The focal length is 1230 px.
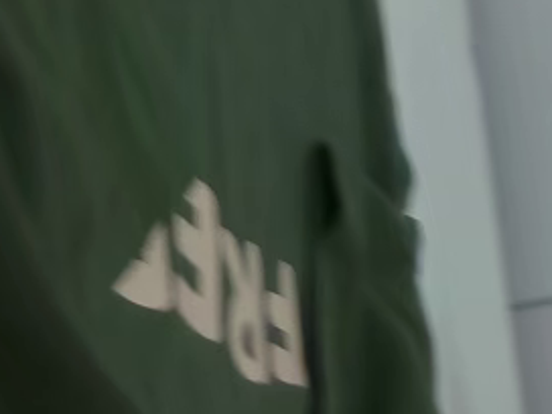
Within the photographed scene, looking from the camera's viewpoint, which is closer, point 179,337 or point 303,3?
point 179,337

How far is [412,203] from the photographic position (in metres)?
0.691

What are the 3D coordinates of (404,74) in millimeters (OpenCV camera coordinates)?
(73, -76, 732)

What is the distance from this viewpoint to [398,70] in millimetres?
715

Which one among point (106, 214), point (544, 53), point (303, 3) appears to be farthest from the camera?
point (544, 53)

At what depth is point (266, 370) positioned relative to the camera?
40.5cm

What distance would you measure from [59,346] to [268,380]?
18.6 centimetres

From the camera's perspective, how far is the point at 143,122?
1.124ft

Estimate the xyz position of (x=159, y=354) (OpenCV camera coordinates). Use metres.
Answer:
(-0.031, 0.039, 0.327)

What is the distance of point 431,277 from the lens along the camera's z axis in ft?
2.284

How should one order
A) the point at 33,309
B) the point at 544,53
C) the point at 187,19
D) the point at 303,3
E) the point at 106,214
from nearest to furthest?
the point at 33,309
the point at 106,214
the point at 187,19
the point at 303,3
the point at 544,53

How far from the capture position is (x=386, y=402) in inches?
19.02

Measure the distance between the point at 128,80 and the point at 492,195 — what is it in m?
0.666

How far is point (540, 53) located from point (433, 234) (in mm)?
351

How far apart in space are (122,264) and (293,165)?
171 millimetres

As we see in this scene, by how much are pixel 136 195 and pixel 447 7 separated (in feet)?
2.069

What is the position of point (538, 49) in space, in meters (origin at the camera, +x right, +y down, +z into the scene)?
(0.207, -0.124, 1.028)

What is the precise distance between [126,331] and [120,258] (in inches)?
0.75

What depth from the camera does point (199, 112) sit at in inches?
15.38

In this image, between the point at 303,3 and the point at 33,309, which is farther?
the point at 303,3

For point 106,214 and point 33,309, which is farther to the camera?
point 106,214

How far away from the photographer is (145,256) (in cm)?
32.9

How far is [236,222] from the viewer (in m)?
0.405
